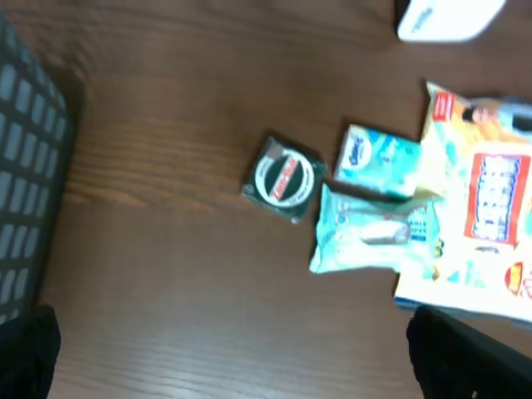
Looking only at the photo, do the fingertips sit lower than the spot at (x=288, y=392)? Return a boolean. false
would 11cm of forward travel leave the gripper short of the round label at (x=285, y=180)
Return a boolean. true
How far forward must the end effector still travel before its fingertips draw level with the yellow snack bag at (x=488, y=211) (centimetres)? about 21.8cm
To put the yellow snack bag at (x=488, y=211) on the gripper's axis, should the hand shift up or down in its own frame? down
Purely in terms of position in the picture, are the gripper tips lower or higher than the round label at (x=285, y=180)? lower
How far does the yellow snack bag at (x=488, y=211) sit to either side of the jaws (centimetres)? 23.6cm to the right
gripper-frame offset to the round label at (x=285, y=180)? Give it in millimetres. 53mm to the right, 62mm down, 246mm forward
